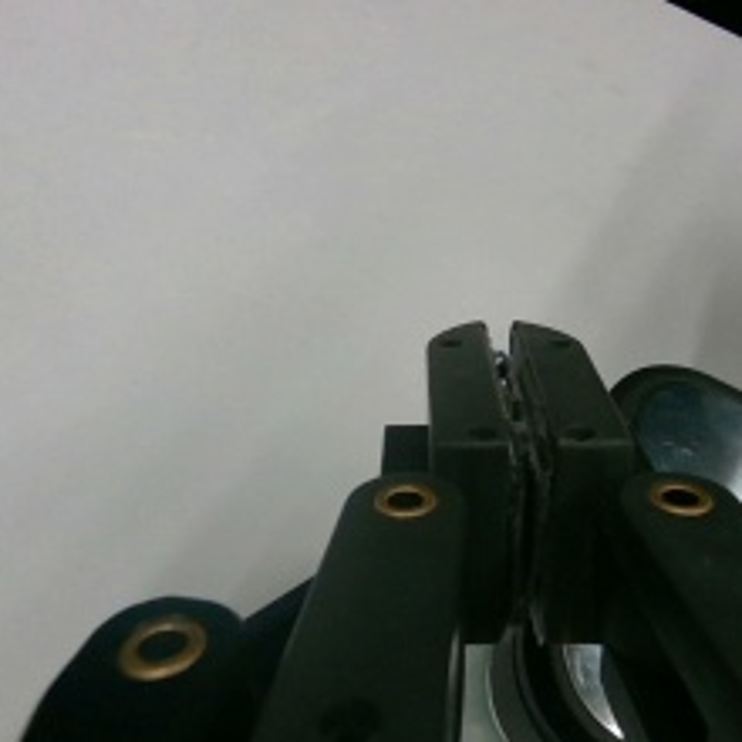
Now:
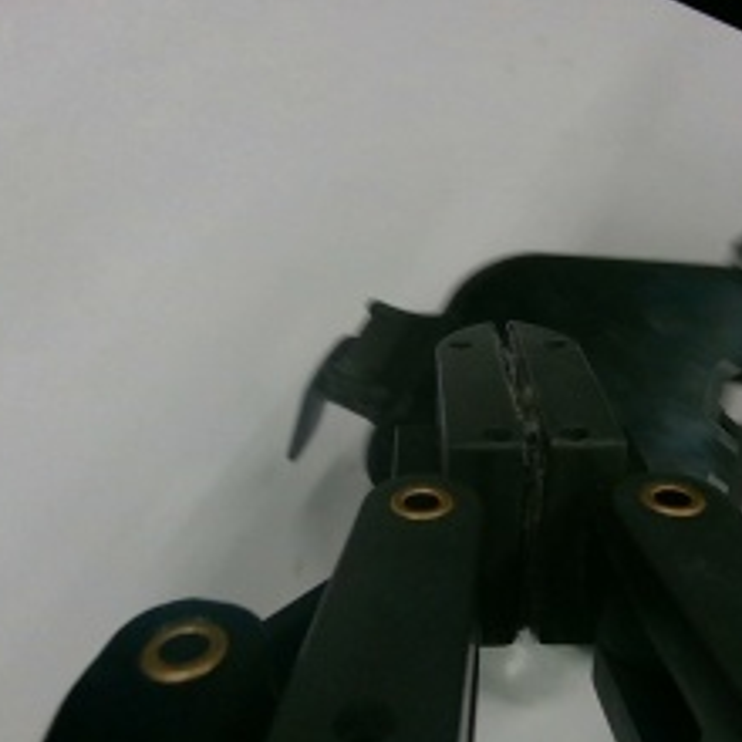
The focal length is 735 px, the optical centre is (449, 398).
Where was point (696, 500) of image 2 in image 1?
on the gripper
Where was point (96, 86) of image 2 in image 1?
[78, 91]
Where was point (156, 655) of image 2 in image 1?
on the gripper
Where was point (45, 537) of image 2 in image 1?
out of view
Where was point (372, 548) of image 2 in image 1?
on the gripper
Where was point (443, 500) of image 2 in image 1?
on the gripper
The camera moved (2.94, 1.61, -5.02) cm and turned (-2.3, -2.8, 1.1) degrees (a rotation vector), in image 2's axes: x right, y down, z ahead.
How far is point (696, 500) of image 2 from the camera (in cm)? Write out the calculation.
Same point in image 1: it moves with the camera, so can't triangulate
Depth ~ 7.6 cm
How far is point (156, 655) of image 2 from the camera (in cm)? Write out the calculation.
Same point in image 1: it moves with the camera, so can't triangulate
Depth ~ 5.8 cm
